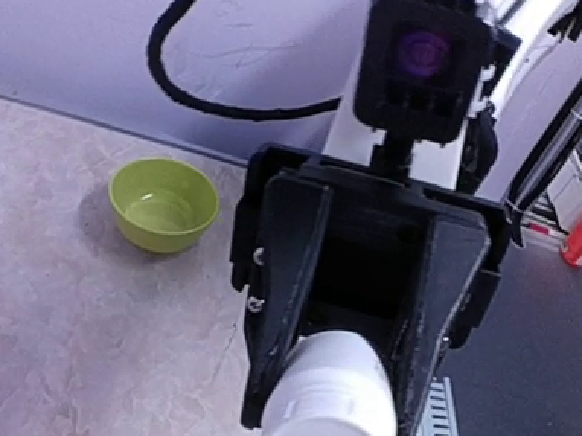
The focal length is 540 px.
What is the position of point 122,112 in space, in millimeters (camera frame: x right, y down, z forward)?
(-239, -149, 731)

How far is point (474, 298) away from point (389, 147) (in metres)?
0.061

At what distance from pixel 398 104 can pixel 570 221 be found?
2.555ft

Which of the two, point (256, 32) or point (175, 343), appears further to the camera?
point (256, 32)

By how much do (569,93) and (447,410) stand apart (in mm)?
466

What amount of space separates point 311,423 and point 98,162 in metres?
0.561

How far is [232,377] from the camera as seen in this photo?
459 millimetres

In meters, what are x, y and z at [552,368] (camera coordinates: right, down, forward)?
(0.316, 0.184, 0.586)

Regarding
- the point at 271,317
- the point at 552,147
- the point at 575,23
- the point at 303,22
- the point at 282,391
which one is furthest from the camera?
the point at 552,147

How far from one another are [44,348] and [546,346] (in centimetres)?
56.5

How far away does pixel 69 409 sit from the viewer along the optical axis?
0.386 meters

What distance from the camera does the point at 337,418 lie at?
3.93 inches

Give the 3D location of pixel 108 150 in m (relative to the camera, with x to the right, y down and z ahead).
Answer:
(-0.220, -0.081, 0.623)

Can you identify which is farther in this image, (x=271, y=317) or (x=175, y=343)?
(x=175, y=343)

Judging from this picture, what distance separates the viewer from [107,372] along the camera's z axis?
1.383 ft

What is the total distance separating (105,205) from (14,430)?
0.270 metres

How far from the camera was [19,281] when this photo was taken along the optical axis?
0.452m

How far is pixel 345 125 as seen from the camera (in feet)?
0.651

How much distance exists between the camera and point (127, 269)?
1.665 feet

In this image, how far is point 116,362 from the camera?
0.431 m

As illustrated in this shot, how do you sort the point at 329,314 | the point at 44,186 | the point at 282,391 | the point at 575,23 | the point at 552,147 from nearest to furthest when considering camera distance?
1. the point at 282,391
2. the point at 329,314
3. the point at 575,23
4. the point at 44,186
5. the point at 552,147

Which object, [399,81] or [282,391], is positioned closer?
[282,391]

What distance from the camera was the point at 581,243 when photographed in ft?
2.468
